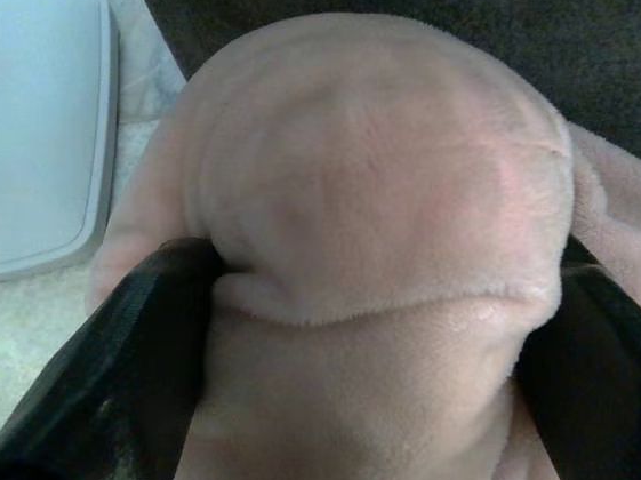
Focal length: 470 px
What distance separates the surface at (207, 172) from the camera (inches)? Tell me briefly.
From the lens, the surface at (207, 172) is about 3.1 inches away.
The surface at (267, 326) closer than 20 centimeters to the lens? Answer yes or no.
yes
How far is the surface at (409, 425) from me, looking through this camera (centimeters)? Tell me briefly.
Along the camera's viewing axis, the surface at (409, 425) is 6.2 centimeters out.
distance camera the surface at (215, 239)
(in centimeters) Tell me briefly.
Measured from the camera, the surface at (215, 239) is 8.1 centimeters away.
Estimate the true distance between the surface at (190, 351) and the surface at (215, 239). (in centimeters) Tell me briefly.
The surface at (215, 239) lies at a distance from the surface at (190, 351) of about 1.9 centimeters.
